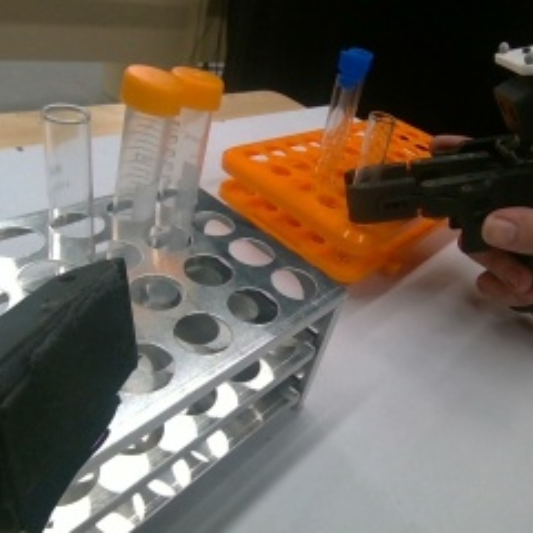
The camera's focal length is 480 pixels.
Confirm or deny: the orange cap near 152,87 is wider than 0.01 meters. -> yes
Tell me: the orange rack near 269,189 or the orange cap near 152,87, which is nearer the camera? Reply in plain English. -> The orange cap is closest.
